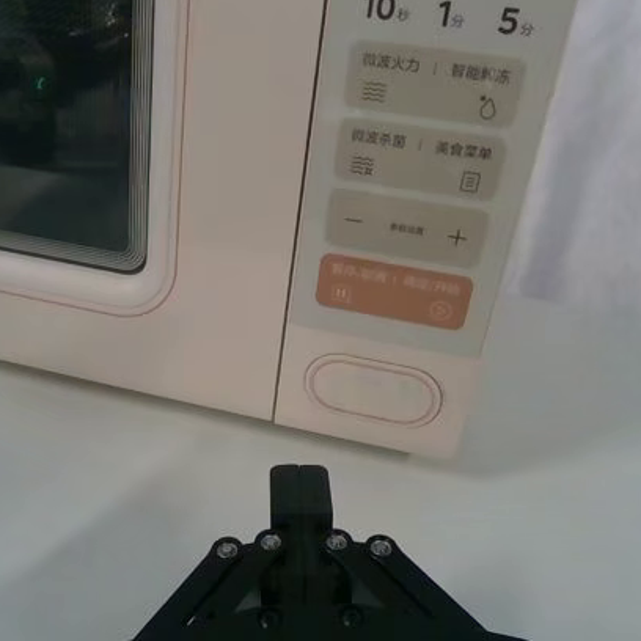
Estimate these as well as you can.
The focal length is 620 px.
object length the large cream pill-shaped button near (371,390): 6 cm
